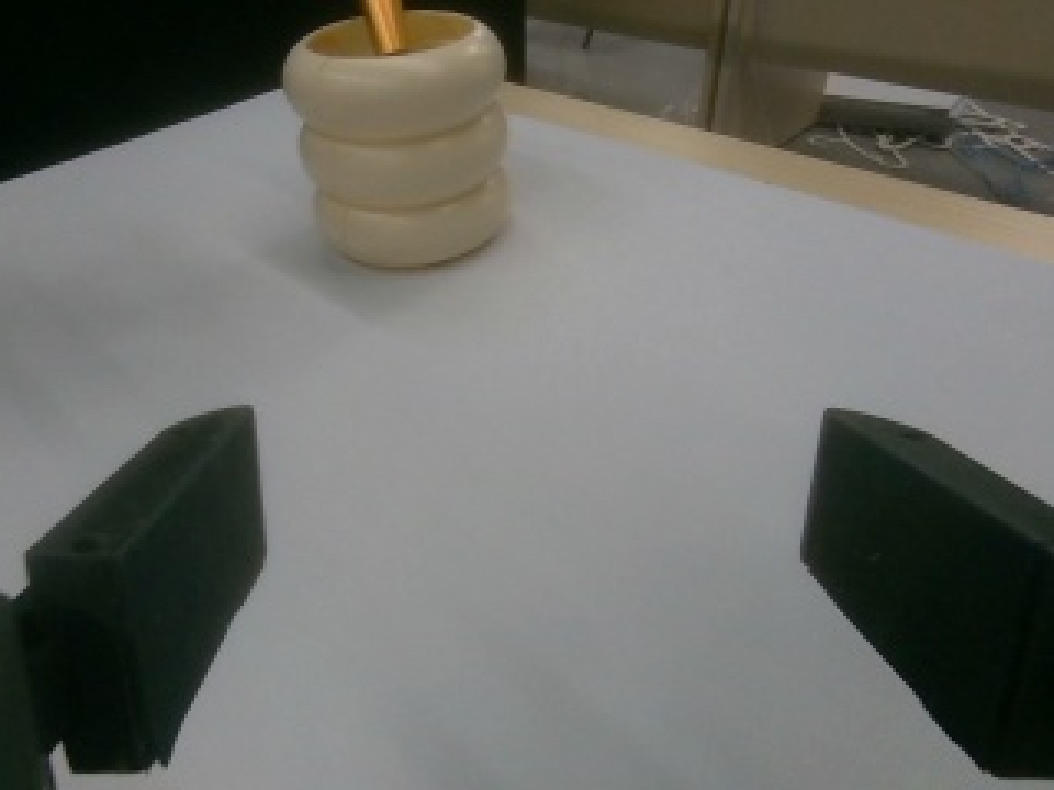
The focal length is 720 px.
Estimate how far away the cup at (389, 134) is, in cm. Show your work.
Physical size ≈ 9.6 cm
Edge pixels: (301, 134), (505, 134)
Size in pixels = 505 - 301 = 204 px
Distance from the camera = focal length * physical size / size in pixels = 720 * 9.6 / 204 = 33.9 cm
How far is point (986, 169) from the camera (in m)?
1.81
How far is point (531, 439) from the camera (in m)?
0.27
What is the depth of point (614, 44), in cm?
277.2
